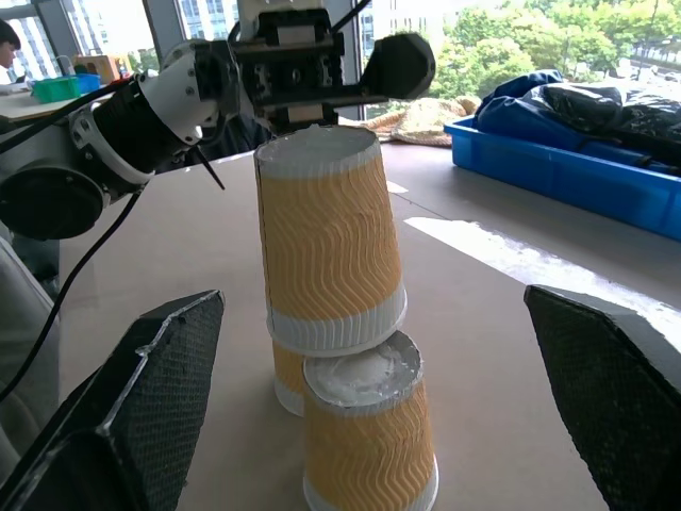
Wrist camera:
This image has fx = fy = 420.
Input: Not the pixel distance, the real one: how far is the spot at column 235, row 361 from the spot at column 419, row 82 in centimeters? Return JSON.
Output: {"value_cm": 23.3}
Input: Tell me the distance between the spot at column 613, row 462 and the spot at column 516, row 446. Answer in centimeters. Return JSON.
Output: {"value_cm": 18.4}
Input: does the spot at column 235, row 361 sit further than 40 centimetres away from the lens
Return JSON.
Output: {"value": false}
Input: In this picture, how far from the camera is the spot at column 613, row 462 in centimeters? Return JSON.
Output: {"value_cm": 6.9}
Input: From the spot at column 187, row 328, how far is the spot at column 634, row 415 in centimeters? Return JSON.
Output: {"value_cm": 7.7}
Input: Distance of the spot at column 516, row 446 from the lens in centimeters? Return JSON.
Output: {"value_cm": 23.0}
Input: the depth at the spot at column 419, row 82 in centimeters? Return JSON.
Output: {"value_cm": 20.0}
